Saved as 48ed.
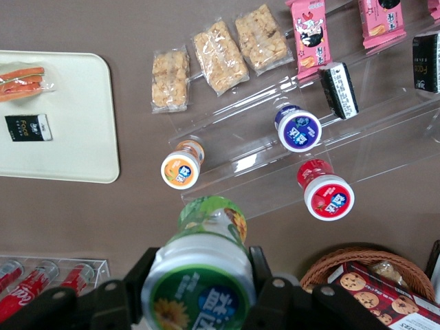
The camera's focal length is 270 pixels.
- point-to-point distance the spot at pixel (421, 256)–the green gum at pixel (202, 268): 66.9 cm.
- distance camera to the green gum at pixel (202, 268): 11.5 cm.
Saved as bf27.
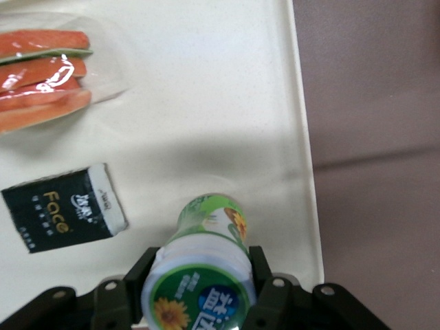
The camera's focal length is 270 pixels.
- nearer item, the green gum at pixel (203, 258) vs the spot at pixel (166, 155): The green gum at pixel (203, 258).
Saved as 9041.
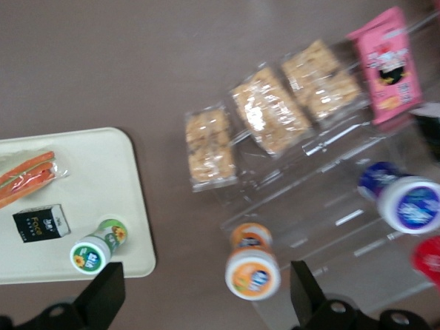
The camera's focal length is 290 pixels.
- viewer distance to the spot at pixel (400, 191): 26.0 cm.
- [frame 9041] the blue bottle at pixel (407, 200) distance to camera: 26.1 cm.
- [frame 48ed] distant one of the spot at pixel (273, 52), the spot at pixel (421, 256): The spot at pixel (421, 256).
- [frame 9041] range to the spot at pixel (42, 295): 55.0 cm.
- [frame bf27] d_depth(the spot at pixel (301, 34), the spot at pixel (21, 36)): 2.8 cm.
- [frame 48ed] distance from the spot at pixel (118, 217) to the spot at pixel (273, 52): 48.7 cm.
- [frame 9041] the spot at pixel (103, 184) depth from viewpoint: 47.6 cm.
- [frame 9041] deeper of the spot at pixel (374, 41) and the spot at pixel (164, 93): The spot at pixel (164, 93).
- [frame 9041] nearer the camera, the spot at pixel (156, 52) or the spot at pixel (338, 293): The spot at pixel (156, 52).
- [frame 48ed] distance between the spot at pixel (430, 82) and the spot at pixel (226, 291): 39.4 cm.
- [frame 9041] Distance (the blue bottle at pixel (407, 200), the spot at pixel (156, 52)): 36.6 cm.
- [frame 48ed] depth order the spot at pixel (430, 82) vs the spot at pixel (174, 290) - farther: The spot at pixel (430, 82).
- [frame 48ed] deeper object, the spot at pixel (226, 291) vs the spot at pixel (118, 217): The spot at pixel (118, 217).
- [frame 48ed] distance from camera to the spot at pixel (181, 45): 48.3 cm.
